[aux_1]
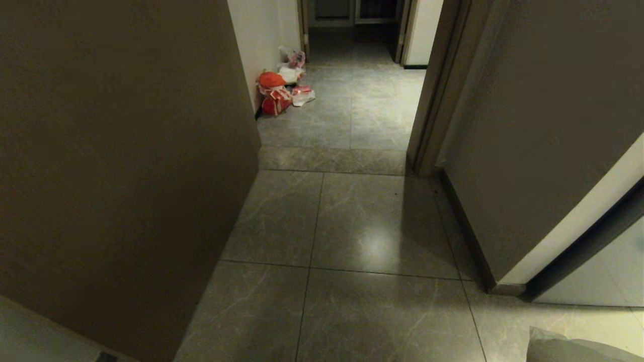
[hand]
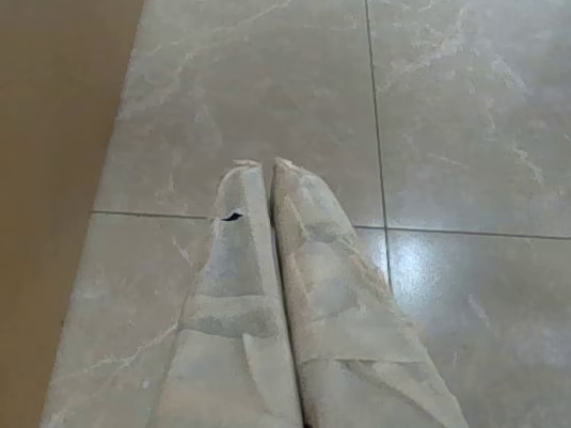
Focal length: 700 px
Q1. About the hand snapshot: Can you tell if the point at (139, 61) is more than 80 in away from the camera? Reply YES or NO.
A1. NO.

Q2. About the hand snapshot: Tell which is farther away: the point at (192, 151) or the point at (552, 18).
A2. The point at (552, 18).

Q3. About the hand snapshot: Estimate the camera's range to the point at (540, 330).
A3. 34.6 in.

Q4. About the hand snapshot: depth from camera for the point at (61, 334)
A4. 32.2 in.

